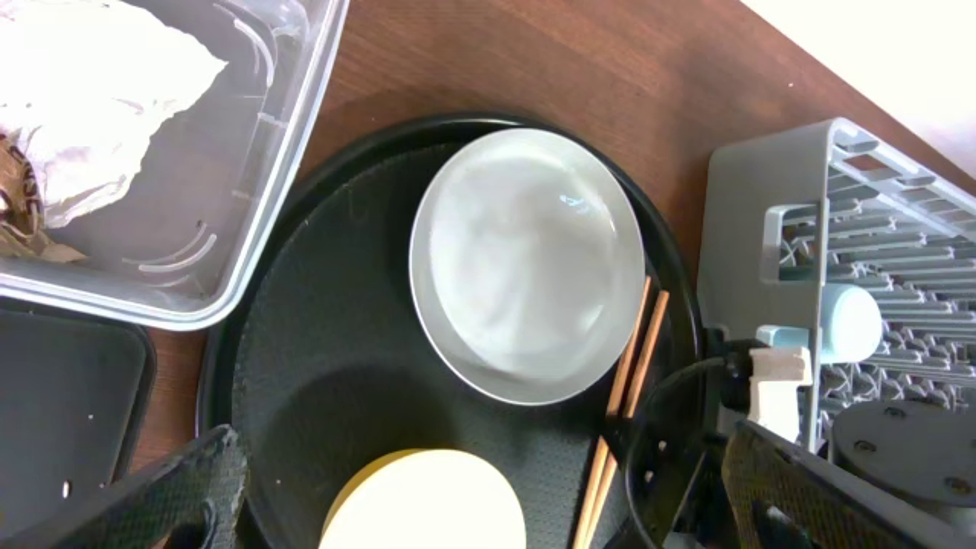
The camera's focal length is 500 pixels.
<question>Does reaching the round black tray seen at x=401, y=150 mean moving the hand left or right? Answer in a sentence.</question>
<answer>Horizontally, the round black tray seen at x=401, y=150 is offset from the gripper to the left.</answer>
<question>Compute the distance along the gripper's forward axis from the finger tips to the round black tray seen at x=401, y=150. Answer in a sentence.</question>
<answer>Measured along the approach axis, the fingertips are short of the round black tray seen at x=401, y=150 by 24.5 centimetres.</answer>
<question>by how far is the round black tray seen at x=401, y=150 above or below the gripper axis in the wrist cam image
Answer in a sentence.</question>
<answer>In the gripper frame, the vertical correction needed to align with the round black tray seen at x=401, y=150 is 0.6 centimetres up.</answer>
